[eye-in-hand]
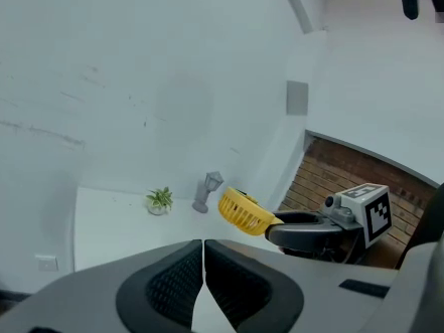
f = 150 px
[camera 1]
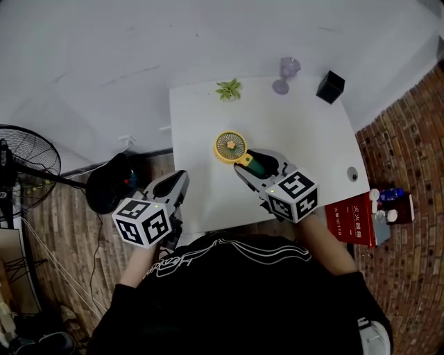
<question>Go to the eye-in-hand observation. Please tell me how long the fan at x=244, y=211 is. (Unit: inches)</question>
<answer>roughly 2.9 inches</answer>
